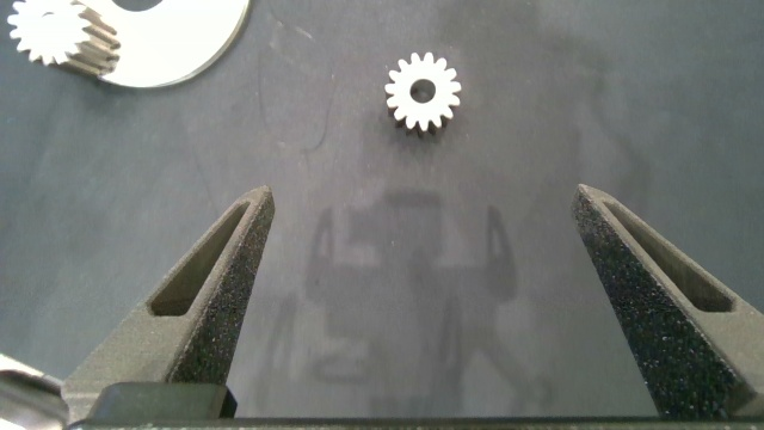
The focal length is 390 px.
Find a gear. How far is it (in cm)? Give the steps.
Location: (423, 90)
Edges: (423, 59), (423, 131)
Size in the image = 131 - 59 = 72 px
Real size ≈ 4.0 cm
Depth = focal length * real size / size in the image = 390 * 4.0 / 72 = 21.7 cm
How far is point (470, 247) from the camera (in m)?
0.247
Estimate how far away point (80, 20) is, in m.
0.213
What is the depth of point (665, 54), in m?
0.235
